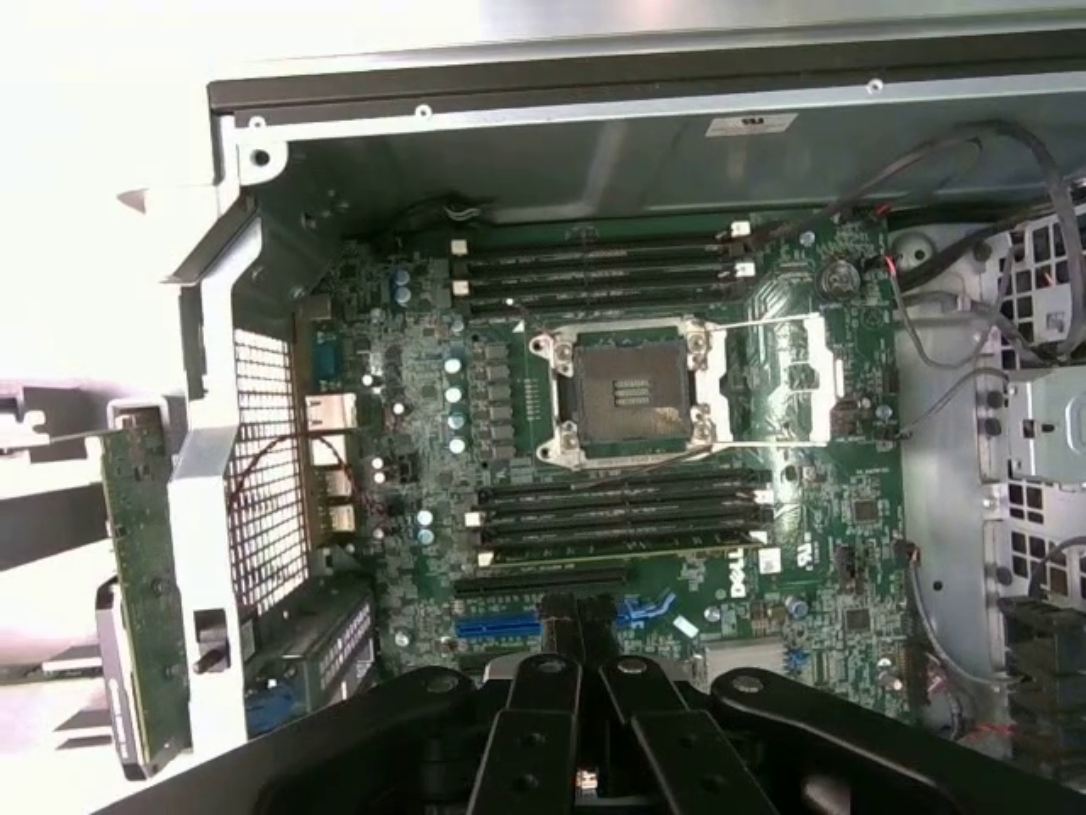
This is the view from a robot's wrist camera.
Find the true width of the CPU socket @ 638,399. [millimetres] About 86 millimetres
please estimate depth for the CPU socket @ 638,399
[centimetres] About 35.0 centimetres
